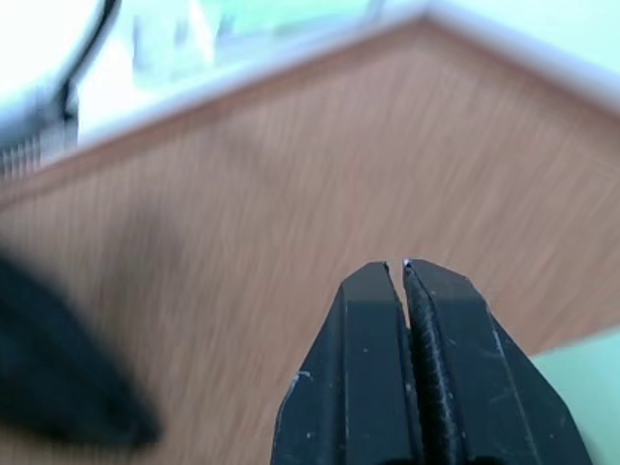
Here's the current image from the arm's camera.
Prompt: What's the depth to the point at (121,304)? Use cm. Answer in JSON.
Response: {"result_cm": 17.9}

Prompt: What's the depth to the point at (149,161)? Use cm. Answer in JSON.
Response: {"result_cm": 24.0}

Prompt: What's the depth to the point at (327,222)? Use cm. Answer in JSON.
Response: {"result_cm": 18.9}

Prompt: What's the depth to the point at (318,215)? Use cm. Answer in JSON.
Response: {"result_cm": 19.3}

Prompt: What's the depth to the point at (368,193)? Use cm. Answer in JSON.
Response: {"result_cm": 19.6}

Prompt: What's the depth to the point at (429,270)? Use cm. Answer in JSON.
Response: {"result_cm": 8.8}

